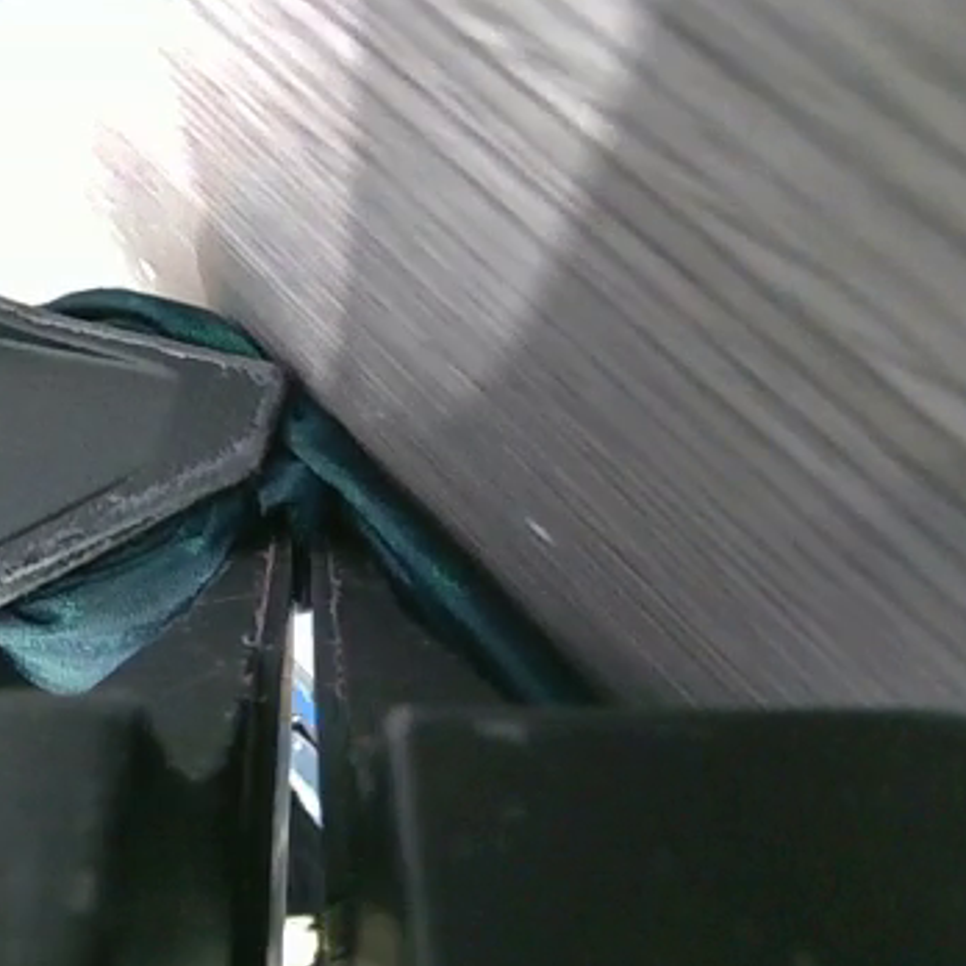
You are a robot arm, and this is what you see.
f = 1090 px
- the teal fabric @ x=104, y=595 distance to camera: 135 millimetres
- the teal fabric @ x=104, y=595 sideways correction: 25 millimetres to the left
